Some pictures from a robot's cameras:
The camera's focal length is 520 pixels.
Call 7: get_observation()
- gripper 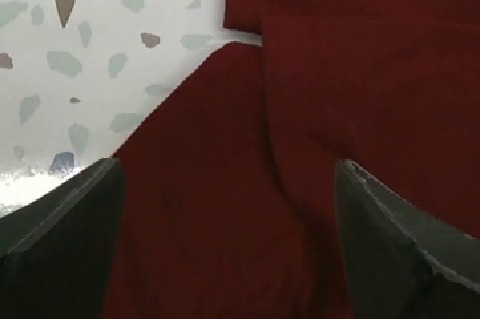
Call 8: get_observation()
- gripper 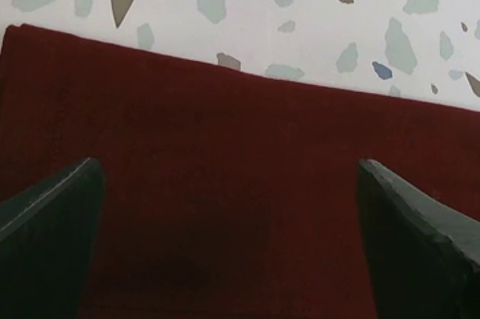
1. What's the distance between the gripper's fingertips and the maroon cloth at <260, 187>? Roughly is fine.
63 millimetres
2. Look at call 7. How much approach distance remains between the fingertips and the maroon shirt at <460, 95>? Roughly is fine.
111 millimetres
